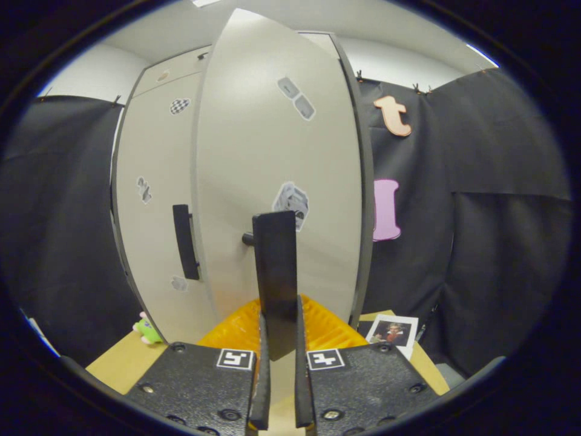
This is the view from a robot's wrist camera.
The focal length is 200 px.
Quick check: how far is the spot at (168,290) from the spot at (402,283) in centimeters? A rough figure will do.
roughly 109 cm
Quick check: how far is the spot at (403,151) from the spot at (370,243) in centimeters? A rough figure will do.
roughly 81 cm
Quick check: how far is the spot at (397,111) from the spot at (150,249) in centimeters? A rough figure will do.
roughly 124 cm
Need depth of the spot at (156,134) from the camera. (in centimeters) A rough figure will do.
roughly 29 cm
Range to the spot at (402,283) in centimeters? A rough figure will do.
roughly 91 cm
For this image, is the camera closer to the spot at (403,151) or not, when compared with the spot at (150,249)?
no
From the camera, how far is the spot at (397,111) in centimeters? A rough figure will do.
roughly 79 cm
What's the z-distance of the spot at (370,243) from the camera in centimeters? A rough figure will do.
roughly 30 cm
